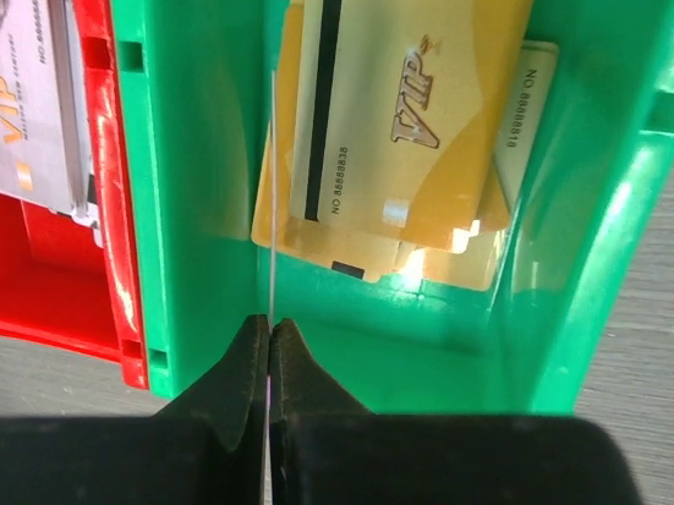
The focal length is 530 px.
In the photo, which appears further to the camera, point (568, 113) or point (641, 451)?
point (641, 451)

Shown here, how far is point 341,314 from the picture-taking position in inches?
9.02

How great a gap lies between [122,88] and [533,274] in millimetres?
124

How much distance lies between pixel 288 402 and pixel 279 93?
4.94 inches

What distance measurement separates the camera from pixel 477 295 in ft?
0.694

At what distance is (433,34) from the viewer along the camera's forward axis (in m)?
0.160

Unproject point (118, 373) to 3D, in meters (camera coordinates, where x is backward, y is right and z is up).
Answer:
(-0.283, -0.123, -0.068)

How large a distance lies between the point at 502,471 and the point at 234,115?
0.500 ft

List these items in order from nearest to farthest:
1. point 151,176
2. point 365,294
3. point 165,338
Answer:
point 151,176
point 165,338
point 365,294

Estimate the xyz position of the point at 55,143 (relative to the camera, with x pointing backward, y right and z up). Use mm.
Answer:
(-190, -106, 41)

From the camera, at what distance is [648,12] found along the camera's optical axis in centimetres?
10.7

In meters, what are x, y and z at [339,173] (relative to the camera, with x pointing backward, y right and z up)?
(-0.186, 0.000, 0.027)

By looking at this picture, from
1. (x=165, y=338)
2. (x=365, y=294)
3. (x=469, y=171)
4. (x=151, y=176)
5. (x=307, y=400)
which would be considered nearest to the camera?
(x=307, y=400)

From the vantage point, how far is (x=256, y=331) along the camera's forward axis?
0.124 m

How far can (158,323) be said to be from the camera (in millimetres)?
151

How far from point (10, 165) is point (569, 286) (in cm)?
20.4

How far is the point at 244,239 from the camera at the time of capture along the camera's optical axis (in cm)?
20.0

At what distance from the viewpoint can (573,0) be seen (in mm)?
158

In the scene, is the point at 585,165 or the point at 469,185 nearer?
the point at 585,165

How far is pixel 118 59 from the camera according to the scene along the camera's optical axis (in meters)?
0.118

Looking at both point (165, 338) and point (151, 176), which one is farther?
point (165, 338)

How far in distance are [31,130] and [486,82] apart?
0.163 meters

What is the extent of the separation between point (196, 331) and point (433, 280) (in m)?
0.097
